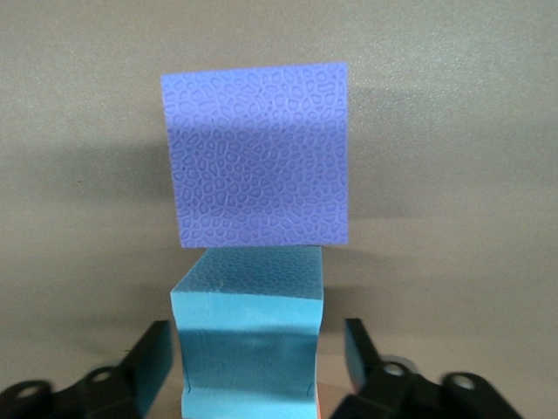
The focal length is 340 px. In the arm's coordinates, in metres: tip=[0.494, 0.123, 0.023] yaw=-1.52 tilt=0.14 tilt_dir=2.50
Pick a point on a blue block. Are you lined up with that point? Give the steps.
Blue block: at (249, 336)
Where the gripper would land: (258, 333)
Gap right in the image ~ 0.002 m
Gap up in the image ~ 0.025 m
Image right, in the arm's axes = (cos(yaw), sin(yaw)) = (cos(-1.52), sin(-1.52)) = (0.051, -0.999)
Image up, in the arm's axes = (-sin(yaw), cos(yaw)) = (0.999, 0.051)
Move = gap right * image right + gap up * image up = 0.002 * (0.051, -0.999) + 0.025 * (0.999, 0.051) = (0.025, -0.001) m
Target = tip + move = (0.494, 0.123) + (0.025, -0.001) = (0.519, 0.122) m
Length of the move = sqrt(0.025**2 + (-0.001)**2) = 0.025 m
Lined up (within 0.02 m)? 0.025 >= 0.02, so no
